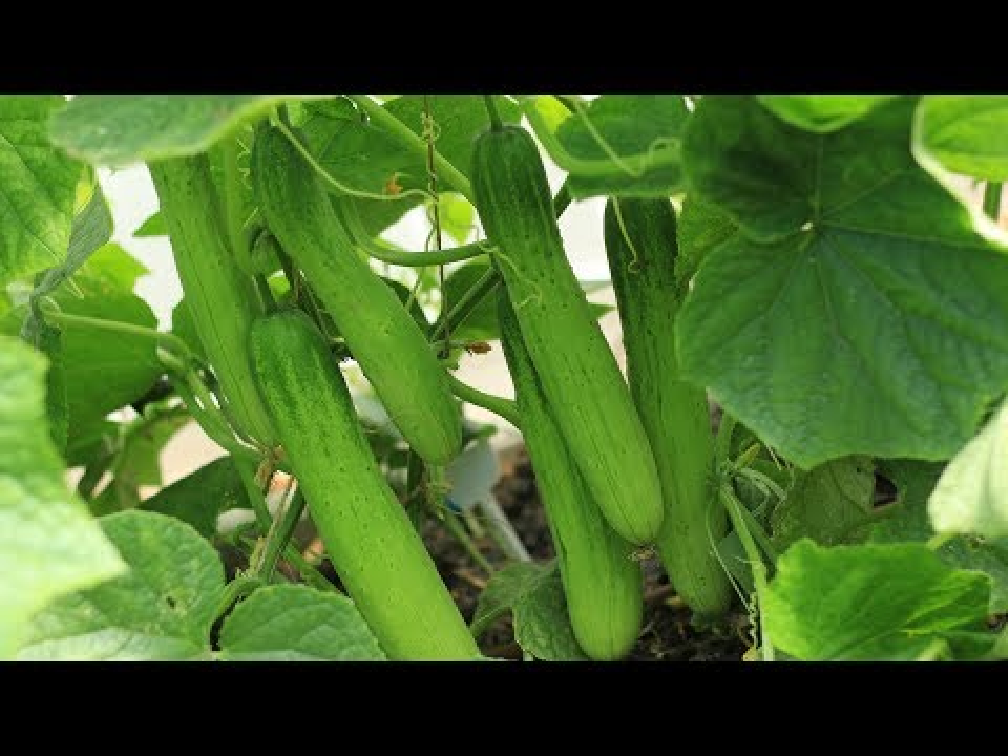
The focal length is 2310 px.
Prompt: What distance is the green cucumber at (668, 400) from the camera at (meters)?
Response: about 0.923 meters

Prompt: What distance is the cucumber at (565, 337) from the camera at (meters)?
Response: about 0.882 meters

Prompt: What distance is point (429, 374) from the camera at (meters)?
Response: about 0.901 meters

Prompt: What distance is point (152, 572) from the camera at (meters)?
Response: about 0.792 meters

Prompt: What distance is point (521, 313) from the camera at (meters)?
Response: about 0.886 meters

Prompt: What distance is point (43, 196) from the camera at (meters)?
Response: about 0.943 meters

